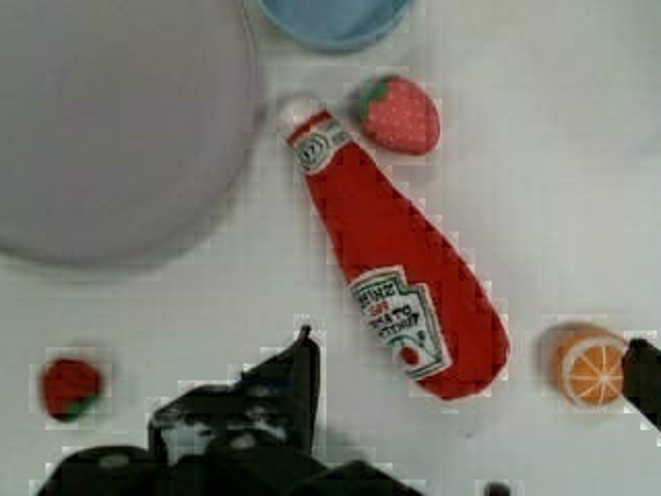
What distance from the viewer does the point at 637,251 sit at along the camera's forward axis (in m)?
0.416

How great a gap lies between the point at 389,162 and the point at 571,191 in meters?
0.121

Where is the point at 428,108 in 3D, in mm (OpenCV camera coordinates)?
(61, -87, 395)

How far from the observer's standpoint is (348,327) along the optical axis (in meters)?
0.418

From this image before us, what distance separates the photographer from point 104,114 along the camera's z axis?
1.290 ft

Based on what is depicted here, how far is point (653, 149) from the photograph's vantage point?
0.414m

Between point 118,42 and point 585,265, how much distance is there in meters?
0.325

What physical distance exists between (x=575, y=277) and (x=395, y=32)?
0.198 m

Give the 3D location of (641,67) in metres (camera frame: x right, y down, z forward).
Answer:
(0.202, -0.118, 0.411)

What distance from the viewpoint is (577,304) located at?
1.369 ft

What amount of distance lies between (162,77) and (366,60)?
12.9cm

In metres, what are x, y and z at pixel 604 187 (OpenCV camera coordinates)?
(0.179, -0.040, 0.414)

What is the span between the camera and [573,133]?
412mm

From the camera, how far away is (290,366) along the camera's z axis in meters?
0.136

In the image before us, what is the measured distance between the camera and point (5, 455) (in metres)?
0.421

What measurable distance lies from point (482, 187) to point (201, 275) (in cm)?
19.2

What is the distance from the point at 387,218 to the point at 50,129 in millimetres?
212

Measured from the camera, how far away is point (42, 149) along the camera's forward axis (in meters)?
0.395
